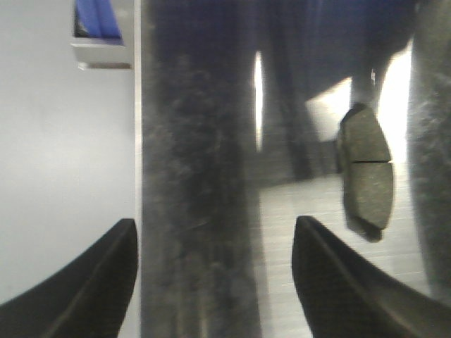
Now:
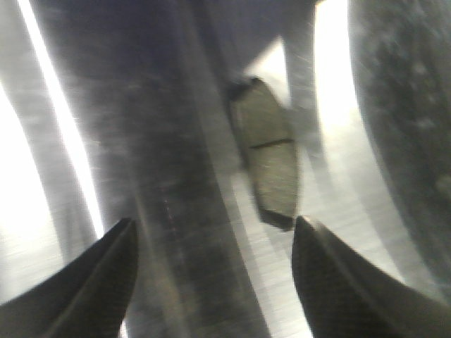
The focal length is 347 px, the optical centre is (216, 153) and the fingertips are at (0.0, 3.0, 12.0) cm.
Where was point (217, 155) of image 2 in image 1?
[318, 162]
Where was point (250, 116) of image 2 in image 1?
[356, 136]
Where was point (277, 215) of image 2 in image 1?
[368, 225]
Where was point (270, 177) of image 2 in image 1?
[367, 191]
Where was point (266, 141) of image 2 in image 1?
[367, 159]
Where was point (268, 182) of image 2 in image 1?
[365, 194]
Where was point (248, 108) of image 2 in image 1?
[355, 129]
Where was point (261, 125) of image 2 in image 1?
[365, 145]
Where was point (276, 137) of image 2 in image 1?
[377, 158]
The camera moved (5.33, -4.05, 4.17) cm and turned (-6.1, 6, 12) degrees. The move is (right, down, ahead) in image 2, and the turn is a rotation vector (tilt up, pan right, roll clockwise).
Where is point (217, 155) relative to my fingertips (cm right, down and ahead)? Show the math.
Match in image 1: (318, 162)
Lens distortion: small
Without the rotation = (318, 162) rotated by (6.1, -6, -12) degrees = (276, 108)
Shift in x = 276 - 217 = 59 px
Pixels from centre = 276 - 216 = 60 px
Depth = (focal length × move right - pixels from centre × move ahead) / shift = (347 × 5.33 - 60 × 4.17) / 59 = (1849.51 - 250.2) / 59 = 1599.31 / 59 = 27.1 cm
Right of the camera = (x - centre x) × depth / focal length = (217 - 216) × 27.1 / 347 = 0.1 cm
Down from the camera = (y - centre y) × depth / focal length = (155 - 153) × 27.1 / 347 = 0.2 cm
Offset = (right, down, depth) - fingertips = (0.1, 0.2, 27.1) - (0.0, 3.0, 12.0) = (0.1, -2.8, 15.1) cm
Between the fingers? no
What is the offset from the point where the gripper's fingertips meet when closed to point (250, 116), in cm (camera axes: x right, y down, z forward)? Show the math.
Match in image 1: (356, 136)
Lens distortion: small
Without the rotation = (356, 136) rotated by (6.1, -6, -12) degrees = (307, 76)
Shift in x = 307 - 250 = 57 px
Pixels from centre = 307 - 216 = 91 px
Depth = (focal length × move right - pixels from centre × move ahead) / shift = (347 × 5.33 - 91 × 4.17) / 57 = (1849.51 - 379.47) / 57 = 1470.04 / 57 = 25.8 cm
Right of the camera = (x - centre x) × depth / focal length = (250 - 216) × 25.8 / 347 = 2.5 cm
Down from the camera = (y - centre y) × depth / focal length = (116 - 153) × 25.8 / 347 = -2.8 cm
Offset = (right, down, depth) - fingertips = (2.5, -2.8, 25.8) - (0.0, 3.0, 12.0) = (2.5, -5.8, 13.8) cm
Between the fingers? no
